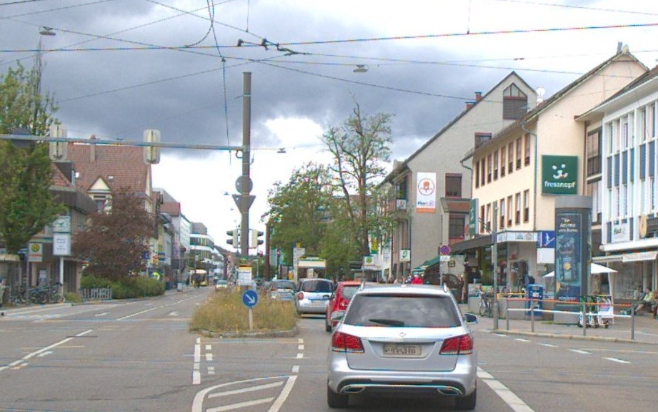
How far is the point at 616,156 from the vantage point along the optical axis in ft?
185

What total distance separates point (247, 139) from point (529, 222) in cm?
2827

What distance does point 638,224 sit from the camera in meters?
52.9

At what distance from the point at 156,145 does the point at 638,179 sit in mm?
24957

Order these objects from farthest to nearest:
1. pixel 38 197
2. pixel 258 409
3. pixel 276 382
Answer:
pixel 38 197, pixel 276 382, pixel 258 409

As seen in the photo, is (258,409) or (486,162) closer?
(258,409)

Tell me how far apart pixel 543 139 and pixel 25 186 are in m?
28.3

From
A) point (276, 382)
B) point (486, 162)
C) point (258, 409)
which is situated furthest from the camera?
point (486, 162)

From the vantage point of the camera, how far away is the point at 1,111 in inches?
2124

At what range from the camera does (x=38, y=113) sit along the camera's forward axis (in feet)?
215

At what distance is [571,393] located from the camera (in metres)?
16.2

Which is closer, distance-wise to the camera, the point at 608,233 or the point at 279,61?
the point at 279,61

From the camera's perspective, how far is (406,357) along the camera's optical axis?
1284 cm

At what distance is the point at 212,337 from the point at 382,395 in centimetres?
1695

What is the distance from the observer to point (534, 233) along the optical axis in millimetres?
58364

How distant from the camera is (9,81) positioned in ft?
215

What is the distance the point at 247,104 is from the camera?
3823cm

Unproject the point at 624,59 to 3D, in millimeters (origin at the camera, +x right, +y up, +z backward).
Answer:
(16027, 7643, -62184)

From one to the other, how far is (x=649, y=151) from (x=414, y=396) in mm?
41691

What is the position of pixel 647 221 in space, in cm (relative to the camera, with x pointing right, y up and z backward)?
(1438, -62, -5113)

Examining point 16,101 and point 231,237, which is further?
point 16,101

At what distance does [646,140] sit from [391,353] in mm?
41692

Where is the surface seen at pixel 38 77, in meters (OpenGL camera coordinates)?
(-15.82, 6.64, -65.46)
